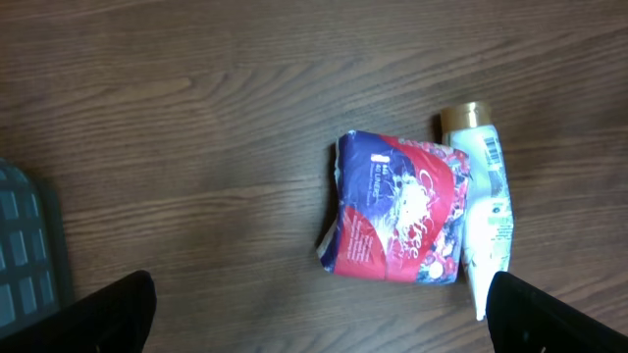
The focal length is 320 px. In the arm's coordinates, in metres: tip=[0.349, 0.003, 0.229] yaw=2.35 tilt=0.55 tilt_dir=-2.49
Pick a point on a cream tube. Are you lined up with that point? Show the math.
Cream tube: pixel (469, 132)
Where the gripper would land: (296, 229)
Error right in the picture ≈ 0.166 m
Error up in the picture ≈ 0.099 m
Picture right, in the arm's axes = (cos(yaw), sin(yaw)) = (cos(2.35), sin(2.35)) = (-0.703, 0.711)
Picture up, in the arm's axes = (-sin(yaw), cos(yaw)) = (-0.711, -0.703)
Move = error right · picture right + error up · picture up = 0.166 · (-0.703, 0.711) + 0.099 · (-0.711, -0.703) = (-0.187, 0.048) m
New position = tip + move = (0.349, 0.003) + (-0.187, 0.048) = (0.162, 0.051) m
Length of the move = √((-0.187)² + 0.048²) = 0.193 m
Lined up (within 0.02 m)? 0.193 ≥ 0.02, so no
